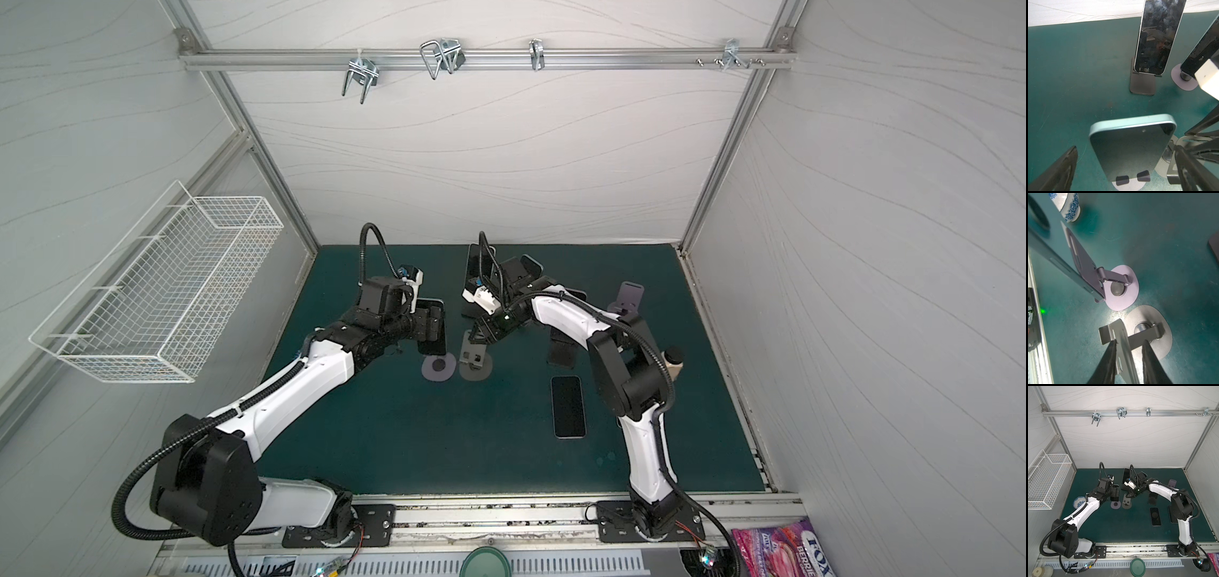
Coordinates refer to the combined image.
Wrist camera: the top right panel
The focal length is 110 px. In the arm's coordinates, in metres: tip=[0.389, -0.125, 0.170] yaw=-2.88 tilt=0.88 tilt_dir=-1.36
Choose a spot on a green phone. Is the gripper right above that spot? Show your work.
Green phone: at (1130, 158)
Going straight down, the gripper lands at: (1124, 152)
Gap right in the image ≈ 0.007 m
Gap up in the image ≈ -0.007 m
Image right, in the arm's axes = (cos(yaw), sin(yaw)) = (cos(-2.88), sin(-2.88)) = (-0.966, -0.259)
Image up, in the arm's axes = (-sin(yaw), cos(yaw)) = (0.259, -0.966)
Move = gap right × image right + gap up × image up = 0.007 × (-0.966, -0.259) + (-0.007) × (0.259, -0.966) = (-0.009, 0.005) m
Goal = tip + move = (0.389, -0.125) + (-0.009, 0.005) = (0.380, -0.120) m
Length of the move = √((-0.009)² + 0.005²) = 0.010 m
Lined up (within 0.02 m)? 0.010 < 0.02, so yes
